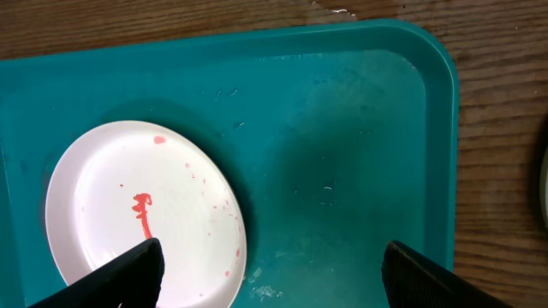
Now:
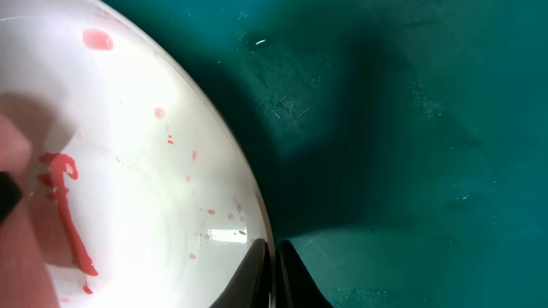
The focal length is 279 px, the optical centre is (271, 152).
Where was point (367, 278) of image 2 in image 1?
[298, 228]
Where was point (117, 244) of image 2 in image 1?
[176, 224]
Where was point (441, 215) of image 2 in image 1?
[322, 190]
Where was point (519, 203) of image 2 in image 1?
[351, 180]
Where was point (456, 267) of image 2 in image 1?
[336, 216]
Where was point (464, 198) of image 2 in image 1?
[329, 181]
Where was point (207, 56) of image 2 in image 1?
[217, 132]
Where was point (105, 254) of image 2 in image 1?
[170, 231]
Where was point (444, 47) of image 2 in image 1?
[306, 121]
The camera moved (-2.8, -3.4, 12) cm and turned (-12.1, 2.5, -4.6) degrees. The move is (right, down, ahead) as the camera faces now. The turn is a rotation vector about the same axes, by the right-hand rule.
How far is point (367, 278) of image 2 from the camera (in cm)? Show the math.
Match in image 1: (298, 228)
Lens distortion: small
Without the rotation = (298, 228) rotated by (12.1, -2.5, 4.6) degrees = (281, 169)
Shift in y = 169 − 278 = -109 px
Pixels from centre = 169 − 152 = 17 px
Depth = (focal length × move down − pixels from centre × move ahead) ÷ shift = (279 × (-3.4) − 17 × 12) ÷ (-109) = (-948.6 − 204) ÷ (-109) = -1152.6 ÷ (-109) = 10.6 cm
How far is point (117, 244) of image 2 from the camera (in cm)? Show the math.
Match in image 1: (176, 224)
Lens distortion: small
Without the rotation = (176, 224) rotated by (12.1, -2.5, 4.6) degrees = (162, 156)
Shift in y = 156 − 244 = -88 px
Pixels from centre = 156 − 152 = 4 px
Depth = (focal length × move down − pixels from centre × move ahead) ÷ shift = (279 × (-3.4) − 4 × 12) ÷ (-88) = (-948.6 − 48) ÷ (-88) = -996.6 ÷ (-88) = 11.3 cm
